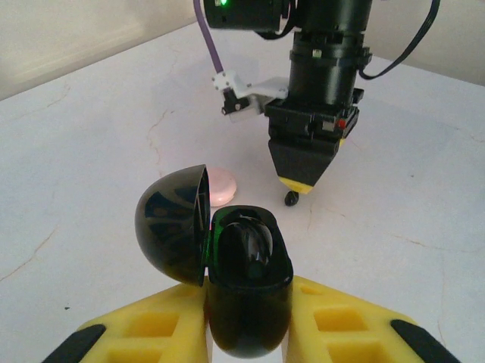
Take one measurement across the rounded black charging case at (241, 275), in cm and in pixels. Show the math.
Real size: about 4.9 cm
Edges: (162, 177), (286, 330)
Size in pixels = sqrt((286 - 162)^2 + (330 - 177)^2) = 197 px
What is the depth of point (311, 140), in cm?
25.6
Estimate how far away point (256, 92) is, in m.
0.281
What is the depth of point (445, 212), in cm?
32.8
